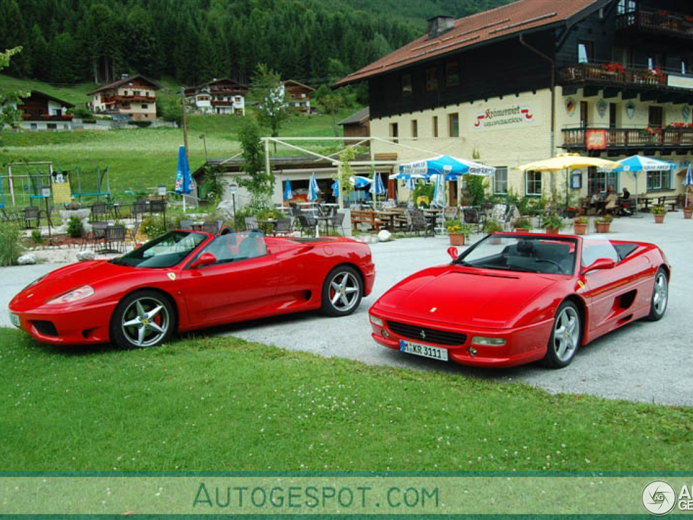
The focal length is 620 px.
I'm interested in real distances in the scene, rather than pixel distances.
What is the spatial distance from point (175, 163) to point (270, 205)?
35144 mm

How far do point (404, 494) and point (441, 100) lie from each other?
3453cm

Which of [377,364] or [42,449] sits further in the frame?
[377,364]

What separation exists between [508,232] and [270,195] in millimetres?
15709

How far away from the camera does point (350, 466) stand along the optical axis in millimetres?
3549

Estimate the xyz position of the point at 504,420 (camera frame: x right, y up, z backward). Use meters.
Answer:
(1.08, -1.10, -4.23)

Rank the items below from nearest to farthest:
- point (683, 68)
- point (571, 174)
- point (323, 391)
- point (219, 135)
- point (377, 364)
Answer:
1. point (323, 391)
2. point (377, 364)
3. point (571, 174)
4. point (683, 68)
5. point (219, 135)

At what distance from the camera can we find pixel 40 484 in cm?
338

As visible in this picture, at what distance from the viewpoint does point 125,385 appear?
16.6ft

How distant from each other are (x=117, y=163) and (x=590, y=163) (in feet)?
138

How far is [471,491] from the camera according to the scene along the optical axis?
10.8ft

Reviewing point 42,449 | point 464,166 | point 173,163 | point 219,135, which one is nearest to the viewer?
point 42,449

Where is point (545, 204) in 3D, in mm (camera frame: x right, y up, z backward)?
(8788, 2474, -27407)

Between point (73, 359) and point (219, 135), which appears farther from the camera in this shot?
point (219, 135)

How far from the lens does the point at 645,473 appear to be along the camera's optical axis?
3469 millimetres

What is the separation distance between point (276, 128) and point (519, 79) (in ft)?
139

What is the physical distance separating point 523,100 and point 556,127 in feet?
8.40

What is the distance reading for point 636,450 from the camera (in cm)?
375

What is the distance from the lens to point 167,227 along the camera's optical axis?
18554mm

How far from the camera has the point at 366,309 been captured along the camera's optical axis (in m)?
8.53

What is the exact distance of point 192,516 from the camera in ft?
10.0

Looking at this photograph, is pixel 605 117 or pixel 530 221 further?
pixel 605 117

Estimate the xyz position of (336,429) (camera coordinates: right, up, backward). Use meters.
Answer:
(-0.07, -1.12, -4.10)
